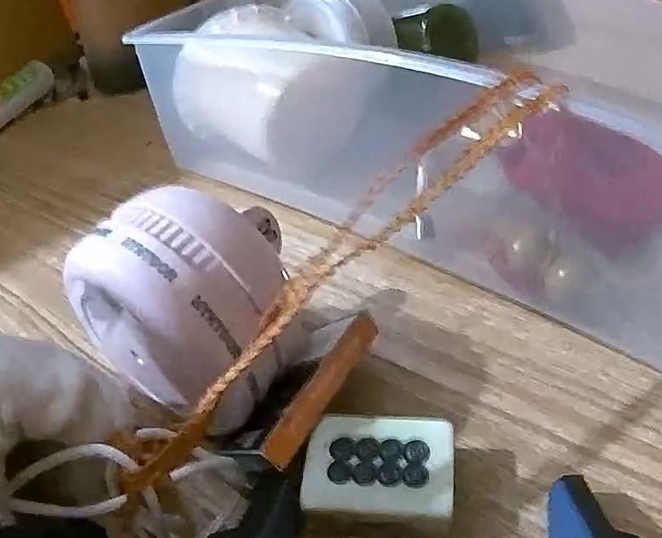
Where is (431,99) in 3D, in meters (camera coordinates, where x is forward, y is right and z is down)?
(0.129, 0.024, -0.044)

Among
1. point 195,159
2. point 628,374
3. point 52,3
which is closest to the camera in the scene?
point 628,374

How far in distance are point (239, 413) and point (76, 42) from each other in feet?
1.59

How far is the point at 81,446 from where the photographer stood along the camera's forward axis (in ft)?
0.32

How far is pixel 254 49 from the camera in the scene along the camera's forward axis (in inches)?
6.41

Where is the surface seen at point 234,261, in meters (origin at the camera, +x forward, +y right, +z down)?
(0.111, -0.021, -0.002)

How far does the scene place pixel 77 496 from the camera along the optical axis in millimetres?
97

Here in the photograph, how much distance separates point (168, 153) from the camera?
0.887 ft

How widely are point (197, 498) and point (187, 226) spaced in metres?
0.07

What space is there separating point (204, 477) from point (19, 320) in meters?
0.12

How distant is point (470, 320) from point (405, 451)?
0.196 feet

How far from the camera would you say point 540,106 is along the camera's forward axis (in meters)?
0.10

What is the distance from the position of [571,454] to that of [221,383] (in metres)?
0.09

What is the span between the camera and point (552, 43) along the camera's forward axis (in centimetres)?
23.8

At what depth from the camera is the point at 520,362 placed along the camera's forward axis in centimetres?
14.3

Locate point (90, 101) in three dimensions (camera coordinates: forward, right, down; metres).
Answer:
(0.365, -0.188, -0.134)

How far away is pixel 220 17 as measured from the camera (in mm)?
212

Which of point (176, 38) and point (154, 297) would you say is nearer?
point (154, 297)

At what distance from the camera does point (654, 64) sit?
20.5 centimetres

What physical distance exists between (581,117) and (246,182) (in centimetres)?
14.9

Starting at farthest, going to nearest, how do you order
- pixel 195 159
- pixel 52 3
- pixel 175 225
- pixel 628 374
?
pixel 52 3 > pixel 195 159 > pixel 628 374 > pixel 175 225

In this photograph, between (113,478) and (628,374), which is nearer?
(113,478)

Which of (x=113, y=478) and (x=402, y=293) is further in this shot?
(x=402, y=293)
